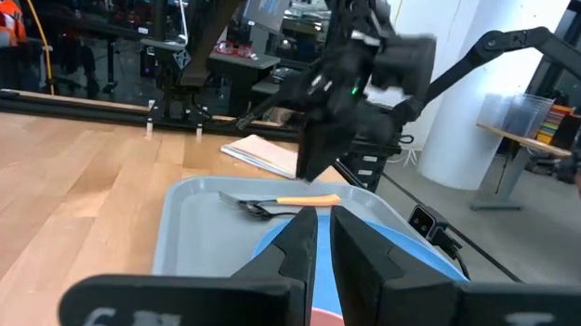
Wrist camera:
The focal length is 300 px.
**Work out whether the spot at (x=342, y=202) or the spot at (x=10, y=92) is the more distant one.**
the spot at (x=10, y=92)

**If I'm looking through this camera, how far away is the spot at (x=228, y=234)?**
16.0 in

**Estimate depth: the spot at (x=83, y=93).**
119.7 in

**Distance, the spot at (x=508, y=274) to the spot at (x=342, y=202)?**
79.9 in

